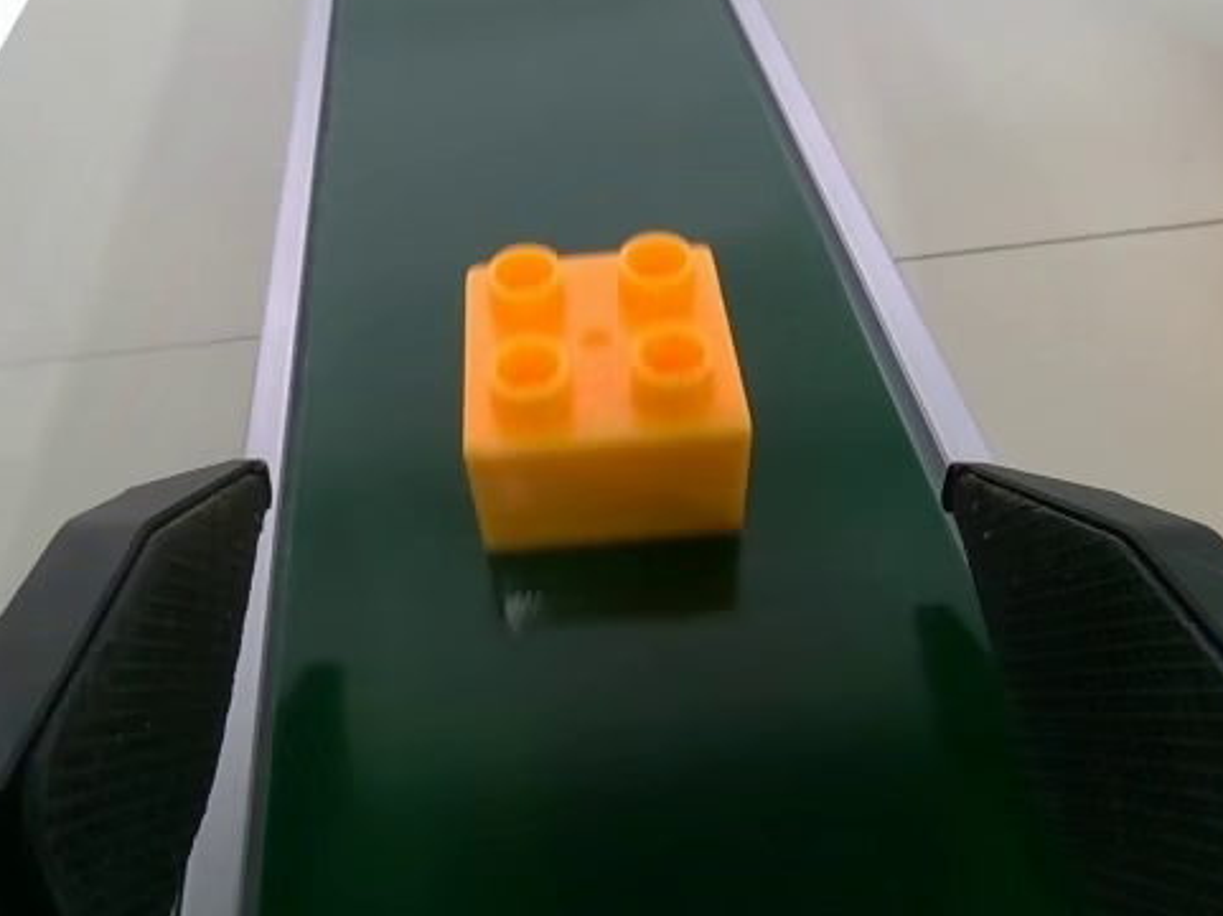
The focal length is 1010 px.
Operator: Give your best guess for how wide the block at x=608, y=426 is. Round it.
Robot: I'd estimate 0.03 m.
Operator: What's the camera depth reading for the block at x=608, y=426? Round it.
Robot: It's 0.10 m away.
